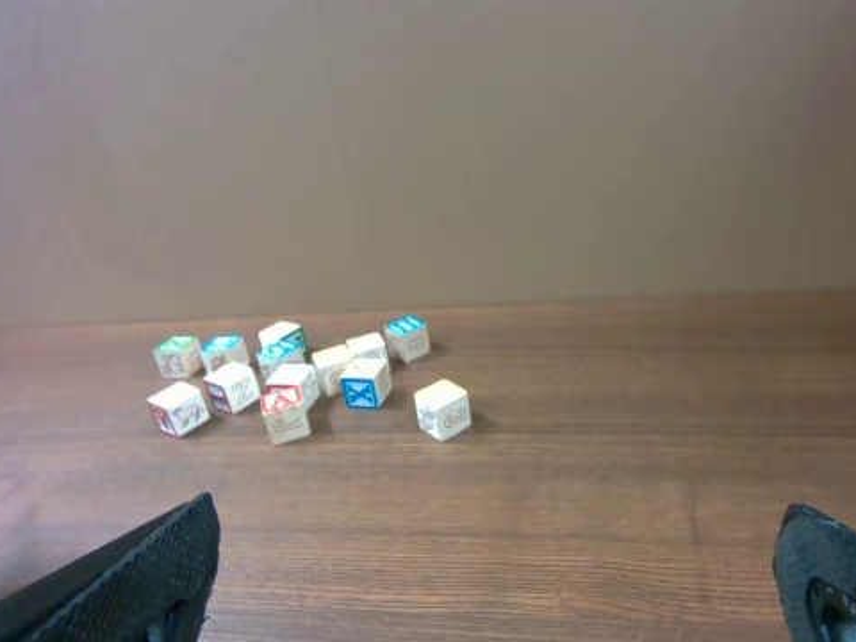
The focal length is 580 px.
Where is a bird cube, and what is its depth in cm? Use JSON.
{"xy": [230, 382], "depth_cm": 47.3}
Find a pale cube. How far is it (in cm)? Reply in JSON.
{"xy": [366, 377], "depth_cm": 45.7}
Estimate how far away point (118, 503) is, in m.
0.39
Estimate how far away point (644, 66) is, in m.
0.52
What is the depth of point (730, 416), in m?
0.41
